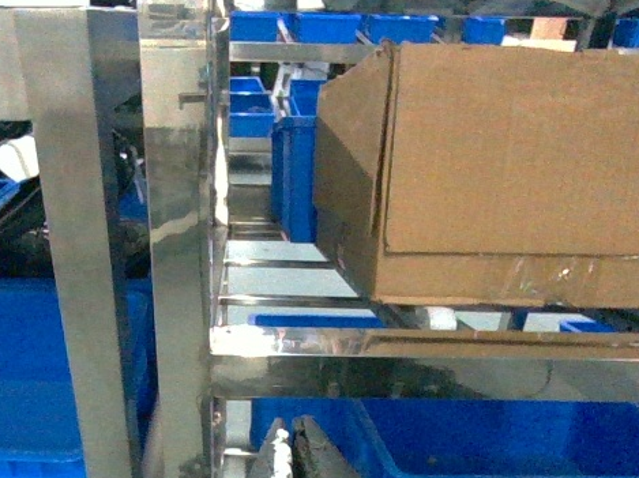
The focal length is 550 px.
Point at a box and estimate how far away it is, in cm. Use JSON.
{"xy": [488, 187], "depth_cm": 42.0}
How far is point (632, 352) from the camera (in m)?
0.393
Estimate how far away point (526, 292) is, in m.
0.451
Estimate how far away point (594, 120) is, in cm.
40.5
